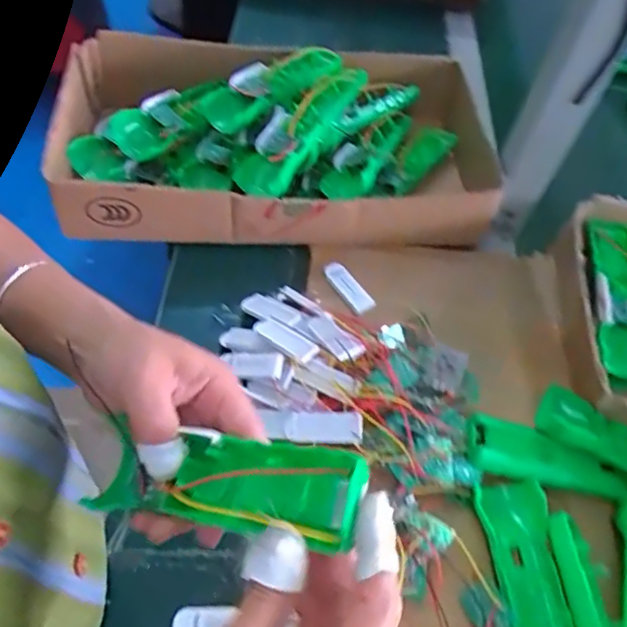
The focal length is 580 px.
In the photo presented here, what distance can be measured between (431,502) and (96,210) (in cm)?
37.2

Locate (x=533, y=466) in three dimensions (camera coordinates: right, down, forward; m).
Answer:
(0.163, 0.114, 0.432)

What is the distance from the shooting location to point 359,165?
0.571m

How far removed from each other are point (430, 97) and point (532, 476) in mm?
438

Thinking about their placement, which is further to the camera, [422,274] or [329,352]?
[422,274]

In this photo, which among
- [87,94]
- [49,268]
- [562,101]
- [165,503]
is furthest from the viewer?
[562,101]

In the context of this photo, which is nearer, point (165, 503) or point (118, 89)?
point (165, 503)

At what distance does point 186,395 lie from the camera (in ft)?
1.009

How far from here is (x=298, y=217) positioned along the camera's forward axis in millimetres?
530

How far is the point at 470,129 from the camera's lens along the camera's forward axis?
63.6 cm

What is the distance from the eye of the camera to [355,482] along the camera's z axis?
246mm

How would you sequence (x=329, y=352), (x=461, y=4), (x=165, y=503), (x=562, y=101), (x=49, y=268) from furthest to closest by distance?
(x=562, y=101) > (x=461, y=4) > (x=329, y=352) > (x=49, y=268) > (x=165, y=503)

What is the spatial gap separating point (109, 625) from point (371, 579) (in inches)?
9.42

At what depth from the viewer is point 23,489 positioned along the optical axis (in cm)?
28.8

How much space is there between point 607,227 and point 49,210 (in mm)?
519

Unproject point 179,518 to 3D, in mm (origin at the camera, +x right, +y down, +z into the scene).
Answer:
(-65, 100, 283)

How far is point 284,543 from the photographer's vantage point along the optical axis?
0.770 feet

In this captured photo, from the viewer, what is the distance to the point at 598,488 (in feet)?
1.458

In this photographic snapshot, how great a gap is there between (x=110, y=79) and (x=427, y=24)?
1.537 ft

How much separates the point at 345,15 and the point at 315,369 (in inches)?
24.33

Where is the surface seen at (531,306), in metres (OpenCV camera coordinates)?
(0.201, -0.006, 0.537)

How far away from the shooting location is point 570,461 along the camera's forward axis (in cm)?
43.2

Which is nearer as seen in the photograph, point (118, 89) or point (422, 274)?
point (422, 274)
